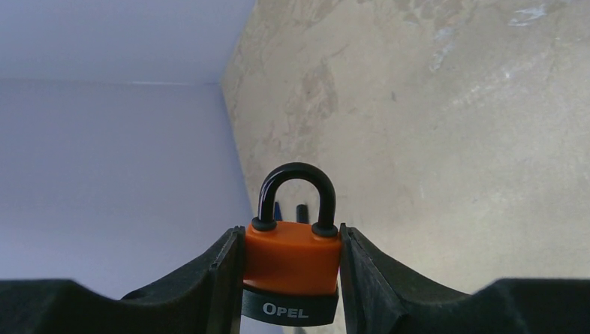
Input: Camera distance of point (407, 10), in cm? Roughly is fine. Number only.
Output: 33
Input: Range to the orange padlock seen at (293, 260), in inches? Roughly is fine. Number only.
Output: 5
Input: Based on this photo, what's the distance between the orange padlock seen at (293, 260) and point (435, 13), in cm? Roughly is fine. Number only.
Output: 28
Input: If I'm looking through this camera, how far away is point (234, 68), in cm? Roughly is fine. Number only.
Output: 75
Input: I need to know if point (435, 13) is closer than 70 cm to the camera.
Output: Yep
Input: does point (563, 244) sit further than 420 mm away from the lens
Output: Nope
